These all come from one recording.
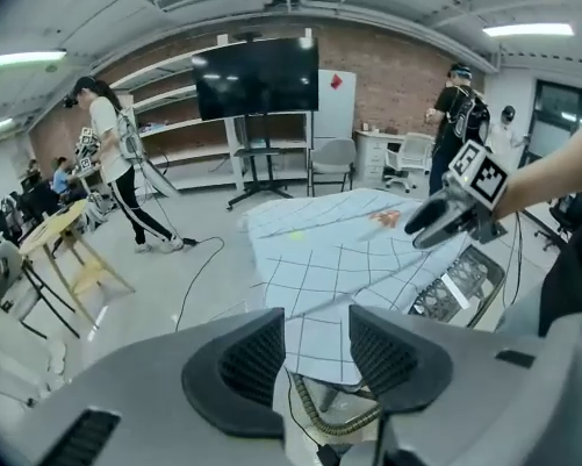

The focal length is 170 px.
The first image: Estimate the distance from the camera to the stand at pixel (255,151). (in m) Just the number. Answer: 1.73
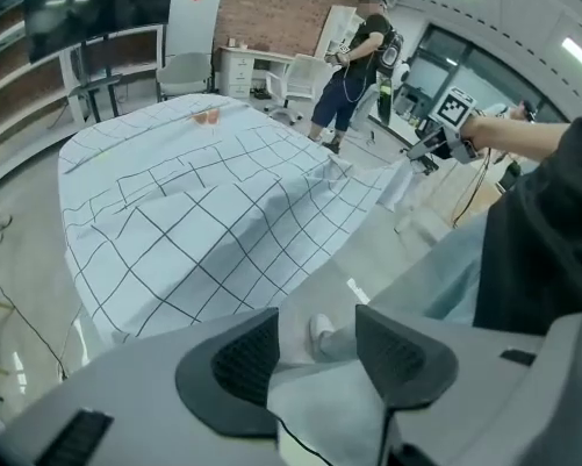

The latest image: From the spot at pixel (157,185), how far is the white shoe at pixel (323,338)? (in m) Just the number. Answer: 0.77
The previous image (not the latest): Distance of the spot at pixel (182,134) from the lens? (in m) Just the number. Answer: 2.46
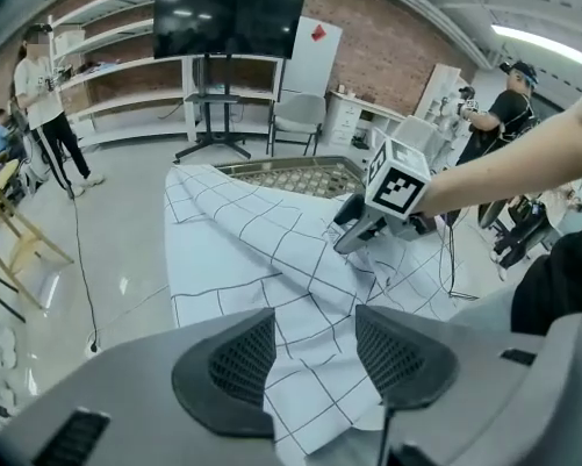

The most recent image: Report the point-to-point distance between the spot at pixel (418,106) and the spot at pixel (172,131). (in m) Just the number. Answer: 3.97
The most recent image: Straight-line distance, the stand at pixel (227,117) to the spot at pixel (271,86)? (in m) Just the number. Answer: 0.81
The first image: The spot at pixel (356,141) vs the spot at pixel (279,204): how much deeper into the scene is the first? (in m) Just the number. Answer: 1.83
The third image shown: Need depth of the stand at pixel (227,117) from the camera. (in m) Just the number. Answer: 1.59
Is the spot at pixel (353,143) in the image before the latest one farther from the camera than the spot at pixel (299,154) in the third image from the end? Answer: No.
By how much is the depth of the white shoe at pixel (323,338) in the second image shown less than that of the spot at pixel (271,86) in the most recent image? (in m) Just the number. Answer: 1.15
